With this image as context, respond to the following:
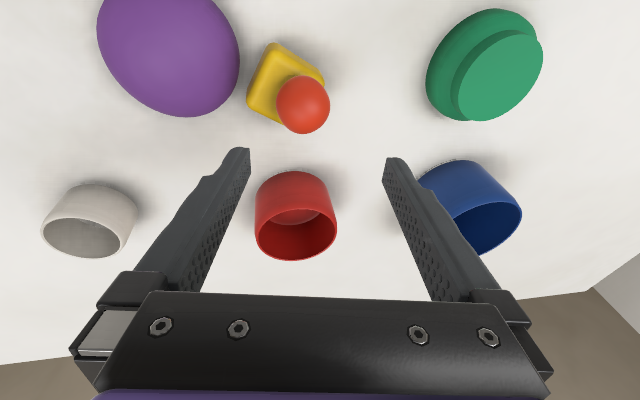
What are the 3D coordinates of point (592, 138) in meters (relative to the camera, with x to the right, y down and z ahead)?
(0.373, -0.084, 0.374)

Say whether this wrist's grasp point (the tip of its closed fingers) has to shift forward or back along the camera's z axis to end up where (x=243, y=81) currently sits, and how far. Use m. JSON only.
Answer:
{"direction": "forward", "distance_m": 0.085}

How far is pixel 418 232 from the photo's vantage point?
0.113m

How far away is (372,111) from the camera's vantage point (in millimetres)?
293

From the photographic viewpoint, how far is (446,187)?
0.331m

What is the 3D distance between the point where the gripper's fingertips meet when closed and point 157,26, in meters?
0.143

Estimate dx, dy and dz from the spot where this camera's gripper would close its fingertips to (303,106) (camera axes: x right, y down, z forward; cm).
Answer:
(-1.1, -4.7, 3.4)

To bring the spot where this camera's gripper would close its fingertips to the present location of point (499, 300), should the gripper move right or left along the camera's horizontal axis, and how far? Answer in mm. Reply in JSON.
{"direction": "right", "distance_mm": 52}

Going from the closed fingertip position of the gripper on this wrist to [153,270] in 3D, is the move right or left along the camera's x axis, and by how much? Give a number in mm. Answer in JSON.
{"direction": "left", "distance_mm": 46}

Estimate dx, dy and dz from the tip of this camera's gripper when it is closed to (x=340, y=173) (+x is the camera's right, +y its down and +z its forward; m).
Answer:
(0.027, -0.012, 0.176)

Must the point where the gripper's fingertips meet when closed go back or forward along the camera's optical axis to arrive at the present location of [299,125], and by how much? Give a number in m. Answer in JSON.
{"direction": "forward", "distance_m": 0.043}

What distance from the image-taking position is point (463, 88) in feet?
0.809

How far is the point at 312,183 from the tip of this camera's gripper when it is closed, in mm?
150

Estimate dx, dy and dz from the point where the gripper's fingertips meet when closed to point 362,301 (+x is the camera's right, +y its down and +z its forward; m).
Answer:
(0.011, 0.045, -0.104)

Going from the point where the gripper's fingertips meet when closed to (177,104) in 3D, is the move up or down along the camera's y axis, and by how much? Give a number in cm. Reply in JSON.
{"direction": "up", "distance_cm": 5.5}

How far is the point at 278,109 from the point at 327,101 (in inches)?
1.51

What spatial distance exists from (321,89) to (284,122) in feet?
0.124

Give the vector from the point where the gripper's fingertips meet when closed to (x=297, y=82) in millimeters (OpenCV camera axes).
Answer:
(-15, -66, 35)

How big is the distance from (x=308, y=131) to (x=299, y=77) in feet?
0.131

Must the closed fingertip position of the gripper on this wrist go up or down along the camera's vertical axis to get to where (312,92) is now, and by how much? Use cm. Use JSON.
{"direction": "up", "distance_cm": 5.8}
